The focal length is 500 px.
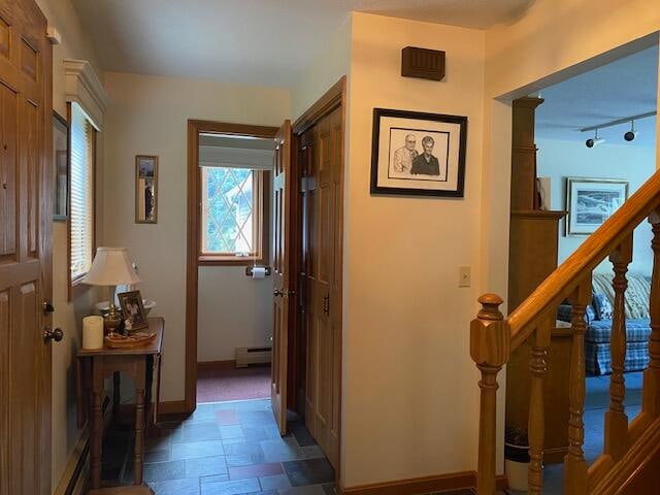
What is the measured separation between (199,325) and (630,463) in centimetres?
408

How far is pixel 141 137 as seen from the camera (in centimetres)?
353

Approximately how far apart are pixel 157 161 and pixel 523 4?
253 centimetres

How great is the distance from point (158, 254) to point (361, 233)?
1.78m

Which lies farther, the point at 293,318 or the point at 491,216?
the point at 293,318

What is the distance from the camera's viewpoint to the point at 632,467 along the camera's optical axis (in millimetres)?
1513

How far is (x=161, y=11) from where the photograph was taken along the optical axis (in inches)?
97.9

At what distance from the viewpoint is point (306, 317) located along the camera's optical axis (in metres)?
3.52

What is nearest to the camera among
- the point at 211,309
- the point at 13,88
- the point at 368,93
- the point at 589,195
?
the point at 13,88

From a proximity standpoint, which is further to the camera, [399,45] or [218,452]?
[218,452]

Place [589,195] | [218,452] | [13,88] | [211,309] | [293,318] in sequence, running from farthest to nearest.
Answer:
[589,195]
[211,309]
[293,318]
[218,452]
[13,88]

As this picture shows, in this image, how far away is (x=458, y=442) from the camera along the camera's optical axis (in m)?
2.70

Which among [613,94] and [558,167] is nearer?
[613,94]

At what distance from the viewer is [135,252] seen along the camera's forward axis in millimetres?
3564

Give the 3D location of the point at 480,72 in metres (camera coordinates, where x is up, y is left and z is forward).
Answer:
(0.94, -0.80, 2.66)

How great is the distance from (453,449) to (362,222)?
1329 millimetres

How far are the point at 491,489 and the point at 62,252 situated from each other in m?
2.04

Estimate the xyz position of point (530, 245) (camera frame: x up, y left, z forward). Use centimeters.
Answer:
(1, -116, 287)

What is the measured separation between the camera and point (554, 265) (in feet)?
9.52

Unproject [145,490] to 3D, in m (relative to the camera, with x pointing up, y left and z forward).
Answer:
(-1.21, 0.92, 2.48)

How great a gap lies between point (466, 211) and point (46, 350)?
206cm

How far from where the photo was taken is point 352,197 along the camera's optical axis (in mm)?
2490

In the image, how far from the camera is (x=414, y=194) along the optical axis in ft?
8.46
